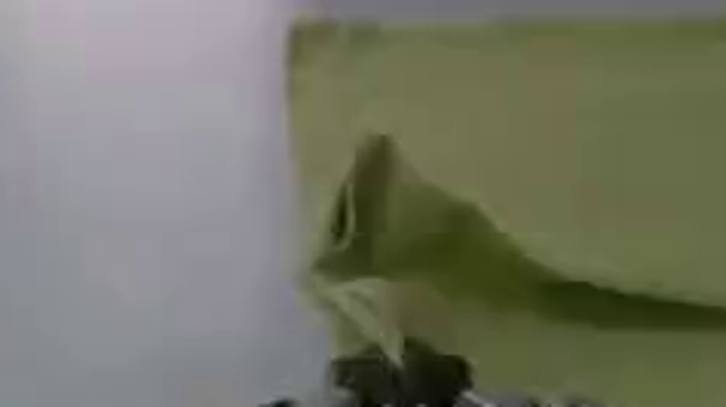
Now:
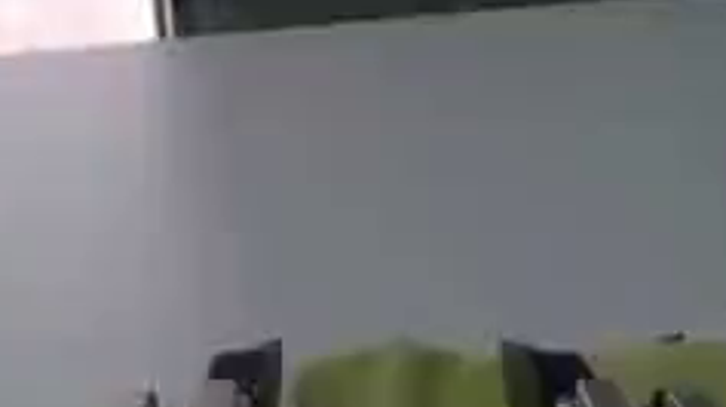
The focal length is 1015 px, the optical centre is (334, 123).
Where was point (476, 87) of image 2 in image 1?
out of view
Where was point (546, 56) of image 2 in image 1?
out of view
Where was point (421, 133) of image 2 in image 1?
[470, 11]
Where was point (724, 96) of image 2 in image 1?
out of view
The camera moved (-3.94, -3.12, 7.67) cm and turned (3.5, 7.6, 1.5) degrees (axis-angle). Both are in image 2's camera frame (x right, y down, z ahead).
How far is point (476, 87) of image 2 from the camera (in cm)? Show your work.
Same point in image 1: out of view, so can't triangulate
Depth ≈ 50.7 cm
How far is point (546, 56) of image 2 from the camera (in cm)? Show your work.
Same point in image 1: out of view, so can't triangulate
Depth ≈ 54.3 cm
